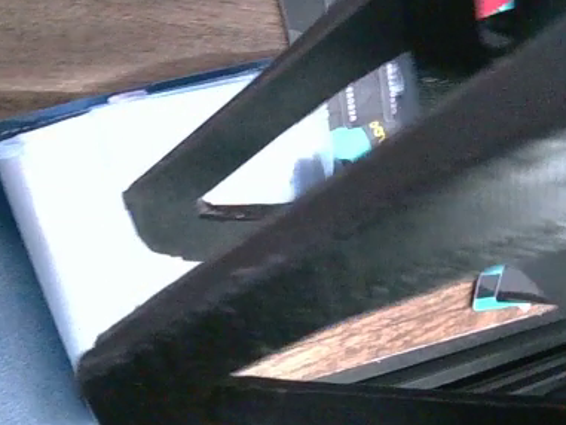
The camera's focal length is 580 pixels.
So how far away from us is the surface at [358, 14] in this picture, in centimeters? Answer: 10.4 cm
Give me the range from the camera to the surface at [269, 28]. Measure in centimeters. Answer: 21.2 cm
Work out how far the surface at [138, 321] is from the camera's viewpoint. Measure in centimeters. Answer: 6.1 cm
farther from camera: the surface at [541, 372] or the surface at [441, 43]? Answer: the surface at [541, 372]
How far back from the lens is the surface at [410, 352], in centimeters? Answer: 28.8 cm
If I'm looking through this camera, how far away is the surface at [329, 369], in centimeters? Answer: 25.3 cm
